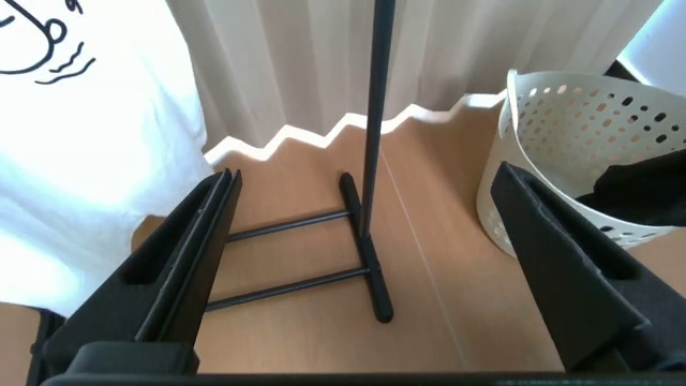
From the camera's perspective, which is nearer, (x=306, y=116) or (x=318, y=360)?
(x=318, y=360)

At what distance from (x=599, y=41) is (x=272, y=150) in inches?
40.79

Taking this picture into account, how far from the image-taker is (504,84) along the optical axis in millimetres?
1098

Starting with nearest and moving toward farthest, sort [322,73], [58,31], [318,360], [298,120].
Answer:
[58,31]
[318,360]
[322,73]
[298,120]

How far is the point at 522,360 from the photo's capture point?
2.467 ft

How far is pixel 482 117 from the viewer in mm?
1140

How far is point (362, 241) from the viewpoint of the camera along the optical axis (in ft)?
2.85

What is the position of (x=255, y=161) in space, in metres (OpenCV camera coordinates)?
(-0.254, -0.087, 1.054)

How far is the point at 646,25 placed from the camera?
1037mm

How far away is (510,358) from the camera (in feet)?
2.48

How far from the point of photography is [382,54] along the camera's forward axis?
0.43 m

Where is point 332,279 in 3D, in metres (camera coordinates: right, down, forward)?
(-0.018, 0.212, 0.835)

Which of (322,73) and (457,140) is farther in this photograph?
(457,140)

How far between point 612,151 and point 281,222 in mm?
849

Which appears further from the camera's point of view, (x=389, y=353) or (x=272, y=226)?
(x=272, y=226)

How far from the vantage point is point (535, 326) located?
0.79 metres

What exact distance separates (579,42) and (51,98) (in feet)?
4.12

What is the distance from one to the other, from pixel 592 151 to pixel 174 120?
96.5 cm

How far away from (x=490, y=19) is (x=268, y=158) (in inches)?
27.74

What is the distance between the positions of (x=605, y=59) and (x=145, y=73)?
1319 millimetres

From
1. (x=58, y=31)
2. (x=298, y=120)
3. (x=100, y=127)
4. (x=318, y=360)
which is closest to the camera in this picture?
(x=58, y=31)

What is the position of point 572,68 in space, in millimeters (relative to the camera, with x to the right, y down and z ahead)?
(744, -390, 1116)

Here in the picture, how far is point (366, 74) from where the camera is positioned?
3.149ft
